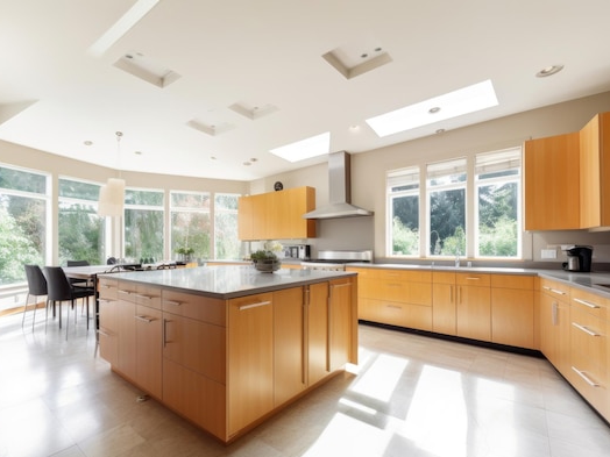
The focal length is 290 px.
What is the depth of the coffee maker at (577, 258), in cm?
288.5
